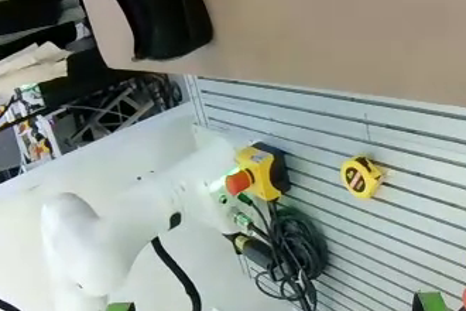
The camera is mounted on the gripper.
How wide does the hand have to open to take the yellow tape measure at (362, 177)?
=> About 6.3 centimeters.
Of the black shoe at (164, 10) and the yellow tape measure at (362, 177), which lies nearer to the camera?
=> I'd say the black shoe.
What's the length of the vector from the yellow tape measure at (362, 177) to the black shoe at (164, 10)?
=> Around 35.1 centimeters.
